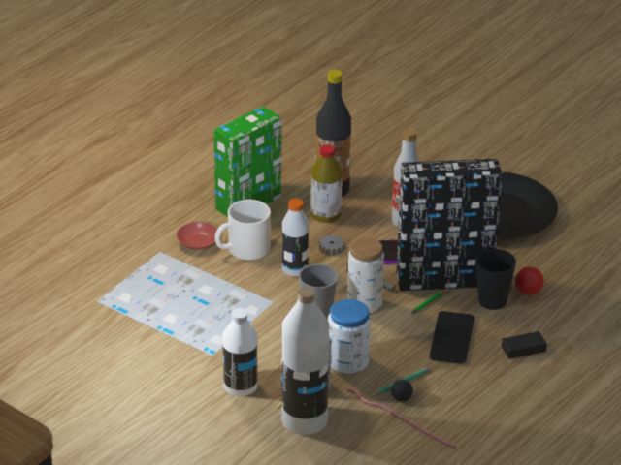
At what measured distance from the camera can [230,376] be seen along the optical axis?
4114 millimetres

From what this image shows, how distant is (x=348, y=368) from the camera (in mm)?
4180

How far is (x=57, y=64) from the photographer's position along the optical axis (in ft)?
16.772

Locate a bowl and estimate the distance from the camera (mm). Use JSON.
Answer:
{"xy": [197, 234], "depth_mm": 4555}

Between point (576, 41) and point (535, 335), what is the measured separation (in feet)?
3.927

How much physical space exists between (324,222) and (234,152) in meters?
0.263

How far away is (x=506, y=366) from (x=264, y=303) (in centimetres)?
52.3

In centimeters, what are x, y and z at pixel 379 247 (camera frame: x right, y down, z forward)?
(14.0, 3.0, 428.3)

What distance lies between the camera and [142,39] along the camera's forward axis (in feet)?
17.095

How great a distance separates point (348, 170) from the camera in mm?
4659

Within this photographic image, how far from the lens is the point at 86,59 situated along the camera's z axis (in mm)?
5132

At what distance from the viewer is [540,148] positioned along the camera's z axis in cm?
484.4

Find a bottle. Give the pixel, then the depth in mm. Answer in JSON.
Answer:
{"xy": [295, 238], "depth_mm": 4390}

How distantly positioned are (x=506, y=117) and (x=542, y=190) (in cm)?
32.5

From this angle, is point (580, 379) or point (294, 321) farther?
point (580, 379)

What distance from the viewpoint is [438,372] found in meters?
4.202

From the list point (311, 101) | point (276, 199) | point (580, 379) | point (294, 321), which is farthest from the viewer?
point (311, 101)

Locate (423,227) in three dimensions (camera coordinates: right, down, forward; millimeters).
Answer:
(230, -11, 4318)

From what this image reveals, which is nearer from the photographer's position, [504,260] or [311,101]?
[504,260]
